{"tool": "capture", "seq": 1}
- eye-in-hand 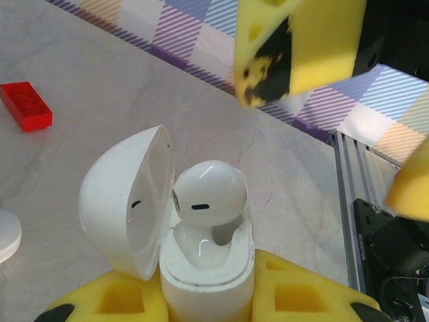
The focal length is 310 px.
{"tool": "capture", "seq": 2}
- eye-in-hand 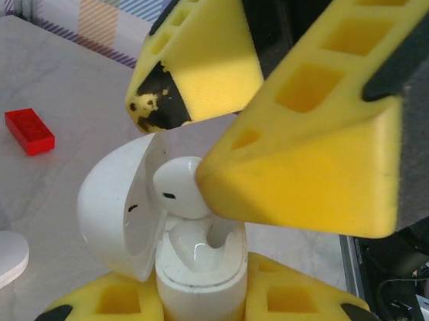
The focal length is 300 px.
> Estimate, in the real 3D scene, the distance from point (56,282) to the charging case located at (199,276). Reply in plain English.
They're about 25.5 centimetres apart.
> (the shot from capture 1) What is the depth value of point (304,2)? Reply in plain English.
About 7.9 centimetres from the camera.
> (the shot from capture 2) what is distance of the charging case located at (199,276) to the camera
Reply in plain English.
The depth is 5.9 centimetres.
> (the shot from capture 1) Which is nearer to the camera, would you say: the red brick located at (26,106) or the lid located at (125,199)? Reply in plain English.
The lid is nearer.
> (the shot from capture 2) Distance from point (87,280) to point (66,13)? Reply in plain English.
roughly 61.7 centimetres
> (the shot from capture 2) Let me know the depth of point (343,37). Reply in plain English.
The camera is 5.9 centimetres from point (343,37).
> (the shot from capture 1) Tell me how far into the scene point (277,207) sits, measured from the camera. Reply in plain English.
Depth: 42.4 centimetres.
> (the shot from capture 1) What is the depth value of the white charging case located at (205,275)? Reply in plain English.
It's roughly 5.9 centimetres from the lens.
